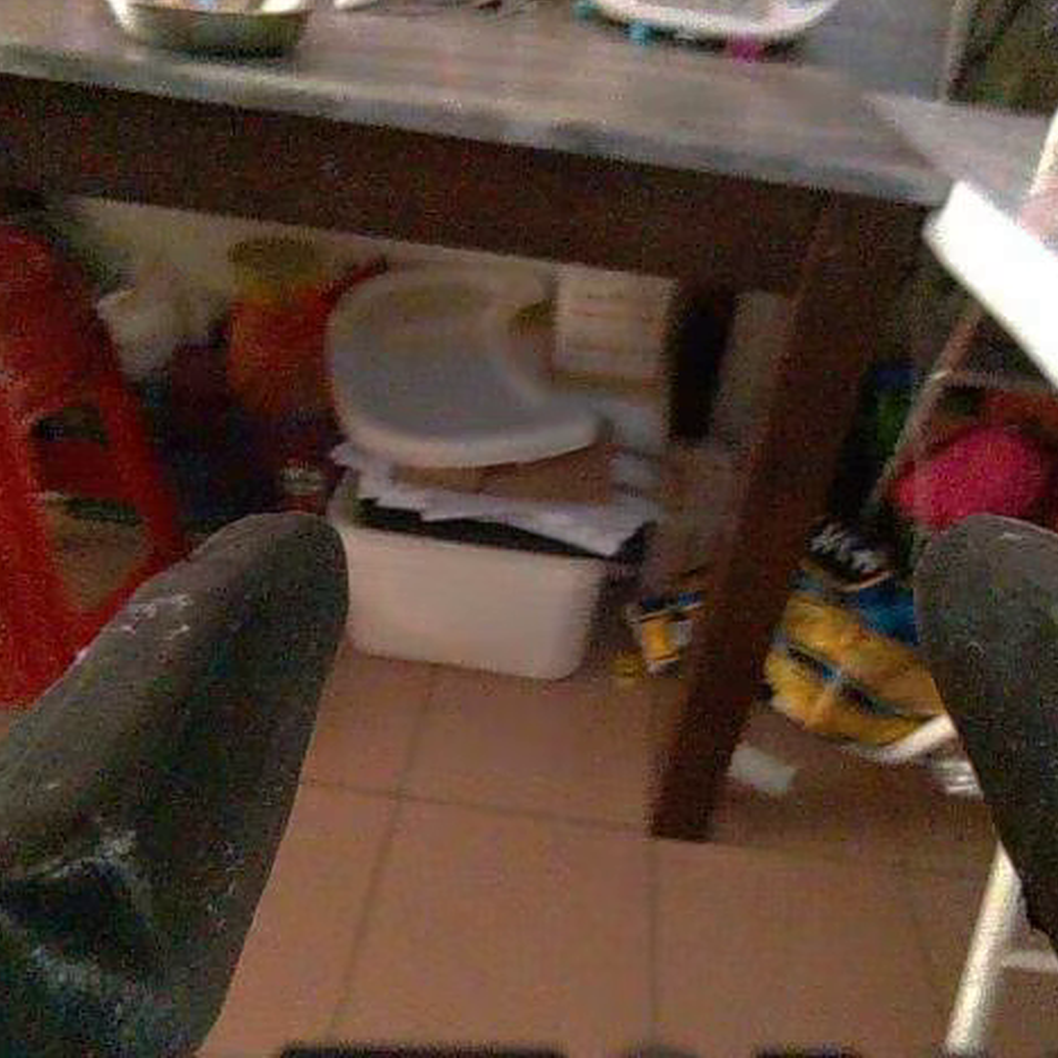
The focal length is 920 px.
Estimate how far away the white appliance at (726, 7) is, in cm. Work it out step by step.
True size ~ 21.1 cm
Opposite edges: (600, 7), (833, 7)
Apparent size = 833 - 600 = 233 px
Depth = focal length * true size / apparent size = 920 * 21.1 / 233 = 83.3 cm
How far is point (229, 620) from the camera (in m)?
0.074
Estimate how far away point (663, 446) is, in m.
1.111
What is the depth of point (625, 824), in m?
0.974
